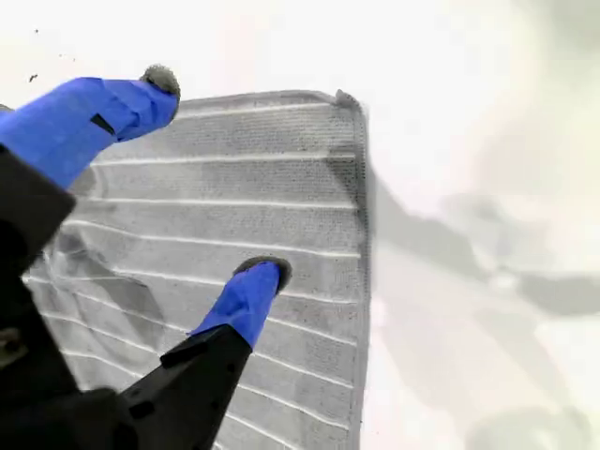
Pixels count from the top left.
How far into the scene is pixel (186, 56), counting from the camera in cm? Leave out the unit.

22.1

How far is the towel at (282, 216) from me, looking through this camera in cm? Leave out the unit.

21.6

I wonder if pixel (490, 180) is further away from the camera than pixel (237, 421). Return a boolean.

false

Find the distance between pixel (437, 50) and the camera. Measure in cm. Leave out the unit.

16.4

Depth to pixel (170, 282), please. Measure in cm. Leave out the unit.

25.9

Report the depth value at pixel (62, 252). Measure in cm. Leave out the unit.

29.7

